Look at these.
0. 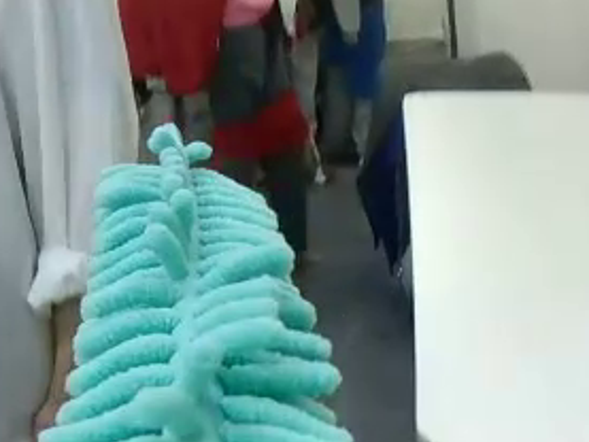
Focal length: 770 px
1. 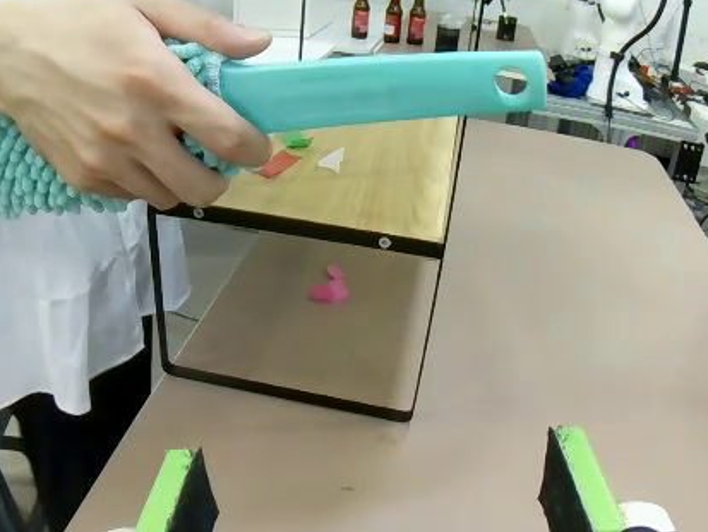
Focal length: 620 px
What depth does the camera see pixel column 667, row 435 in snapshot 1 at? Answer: Approximately 0.5m.
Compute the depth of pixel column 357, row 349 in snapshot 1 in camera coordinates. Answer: Its depth is about 0.5m.
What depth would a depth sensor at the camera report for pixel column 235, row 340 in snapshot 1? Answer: 0.5m from the camera.
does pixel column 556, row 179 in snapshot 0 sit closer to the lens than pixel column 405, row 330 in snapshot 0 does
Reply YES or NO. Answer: YES.
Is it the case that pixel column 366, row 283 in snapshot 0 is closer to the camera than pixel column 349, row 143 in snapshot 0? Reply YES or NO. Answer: YES.
